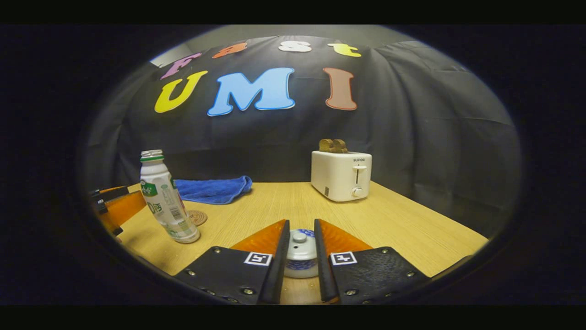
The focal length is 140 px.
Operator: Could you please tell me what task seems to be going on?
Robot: Grasping something on the table
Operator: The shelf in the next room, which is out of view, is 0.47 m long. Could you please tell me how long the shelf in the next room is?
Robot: 0.47 m
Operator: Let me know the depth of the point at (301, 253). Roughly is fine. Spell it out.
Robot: Four inches.
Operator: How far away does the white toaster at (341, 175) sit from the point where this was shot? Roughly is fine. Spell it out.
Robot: Fourteen inches.
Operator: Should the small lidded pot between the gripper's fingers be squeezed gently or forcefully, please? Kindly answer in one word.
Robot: Gently
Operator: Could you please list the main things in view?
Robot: Toaster with bread, bottle, blue cloth, lidded pot, coaster, colourful letters, gripper
